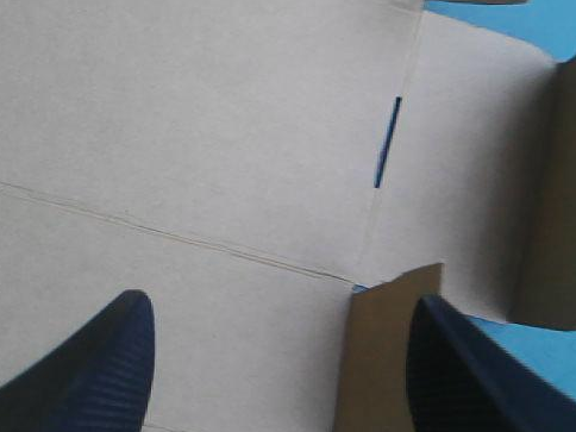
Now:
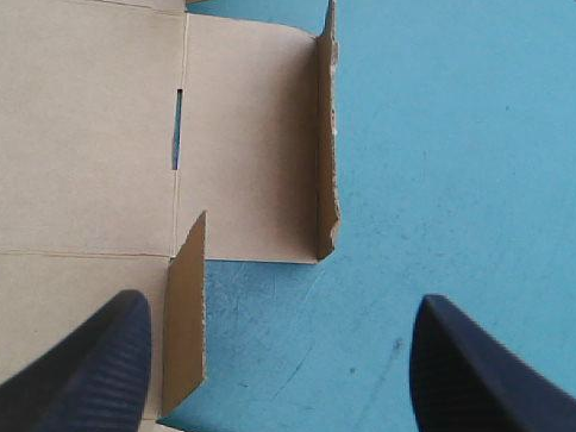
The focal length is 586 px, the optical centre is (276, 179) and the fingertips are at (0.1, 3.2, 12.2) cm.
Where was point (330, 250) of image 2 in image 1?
[558, 328]
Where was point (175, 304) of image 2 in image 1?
[368, 347]
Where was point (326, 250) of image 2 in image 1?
[547, 324]
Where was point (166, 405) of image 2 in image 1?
out of view
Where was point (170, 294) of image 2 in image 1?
[355, 328]
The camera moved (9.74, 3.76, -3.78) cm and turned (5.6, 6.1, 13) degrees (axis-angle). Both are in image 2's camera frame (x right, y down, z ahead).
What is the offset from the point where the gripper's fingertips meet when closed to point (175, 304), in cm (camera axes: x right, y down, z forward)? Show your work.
In image 1: (368, 347)
Lens distortion: small
With the camera's turn undone = (368, 347) rotated by (-5.6, -6.1, -13) degrees = (350, 389)
Disparity in x = 350 - 175 = 175 px
Pixels from centre = 350 - 276 = 74 px
Depth = (focal length * move right - pixels from centre * move ahead) / disparity = (586 * 9.74 - 74 * (-3.78)) / 175 = (5707.64 - (-279.72)) / 175 = 5987.36 / 175 = 34.2 cm
Right of the camera = (x - centre x) * depth / focal length = (175 - 276) * 34.2 / 586 = -5.9 cm
Down from the camera = (y - centre y) * depth / focal length = (304 - 179) * 34.2 / 586 = 7.3 cm
From the fingertips = (right, down, depth) - fingertips = (-5.9, 7.3, 34.2) - (0.1, 3.2, 12.2) = (-6.0, 4.1, 22.0) cm
Between the fingers? no
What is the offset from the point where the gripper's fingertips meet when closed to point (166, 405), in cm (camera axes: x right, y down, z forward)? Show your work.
In image 1: out of view, so can't triangulate
Depth ~ 34.4 cm
Right of the camera ~ -6.4 cm
Down from the camera ~ 13.1 cm
From the fingertips = (right, down, depth) - fingertips = (-6.4, 13.1, 34.4) - (0.1, 3.2, 12.2) = (-6.5, 9.9, 22.2) cm
Between the fingers? no
